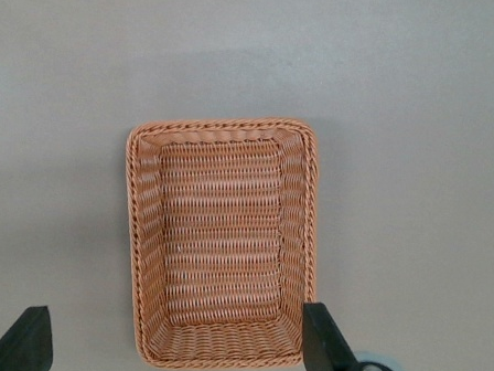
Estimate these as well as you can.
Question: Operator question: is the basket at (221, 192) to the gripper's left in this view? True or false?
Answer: False.

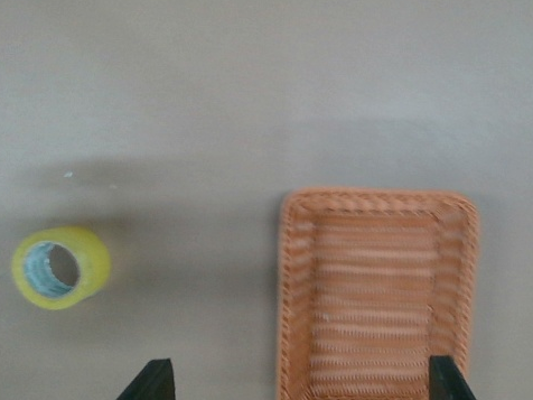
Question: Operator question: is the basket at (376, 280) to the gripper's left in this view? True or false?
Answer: False.

